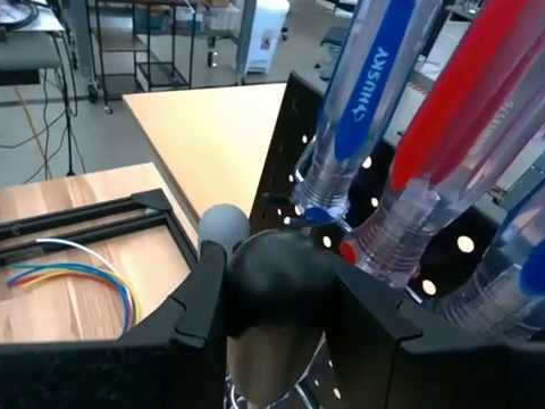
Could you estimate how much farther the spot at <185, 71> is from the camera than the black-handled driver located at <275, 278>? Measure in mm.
2839 mm farther.
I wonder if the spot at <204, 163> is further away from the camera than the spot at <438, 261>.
yes
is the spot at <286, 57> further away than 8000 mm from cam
no
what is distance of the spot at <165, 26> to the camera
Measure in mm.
2596 mm from the camera.
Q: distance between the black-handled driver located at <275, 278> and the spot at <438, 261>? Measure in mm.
Estimated: 73 mm.
